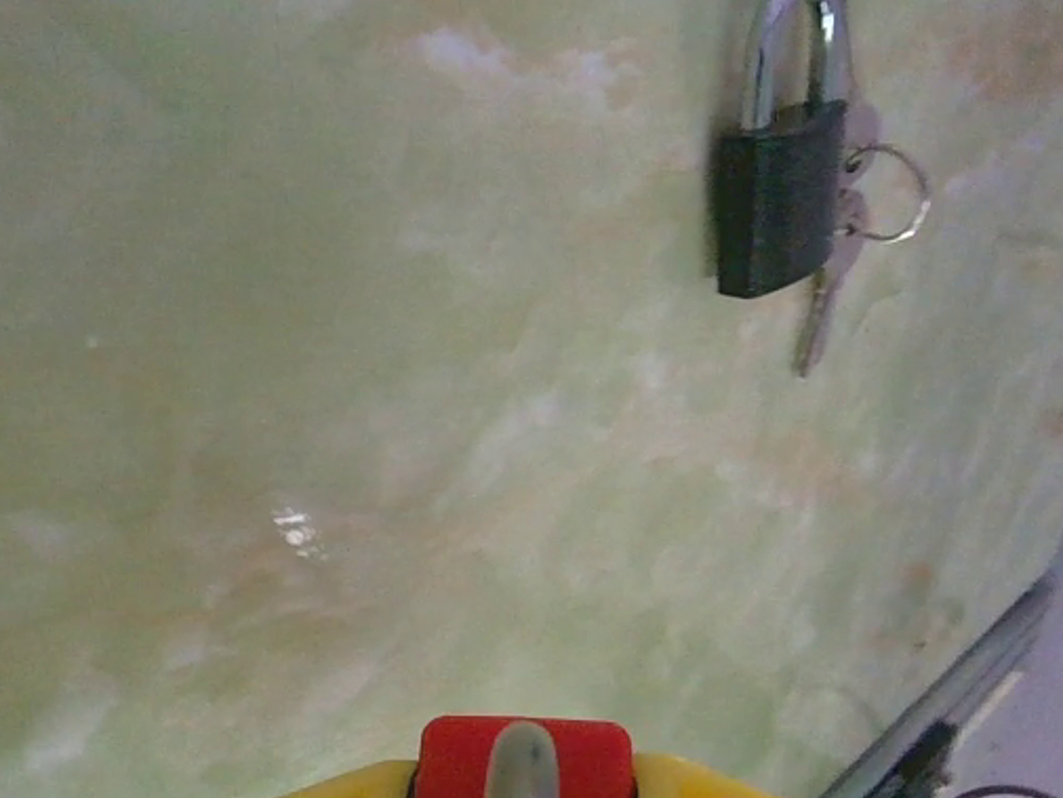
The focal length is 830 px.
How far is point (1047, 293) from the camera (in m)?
0.325
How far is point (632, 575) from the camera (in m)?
0.176
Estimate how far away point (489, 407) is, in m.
0.127
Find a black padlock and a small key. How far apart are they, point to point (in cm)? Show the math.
Black padlock: at (773, 165), depth ≈ 13.8 cm
Small key: at (853, 217), depth ≈ 18.1 cm
Difference in the image plane ≈ 3.2 cm
Depth difference = 18.1 - 13.8 = 4.3 cm
Distance = √(difference in the image plane² + depth difference²) = √(3.2² + 4.3²) = 5.4 cm
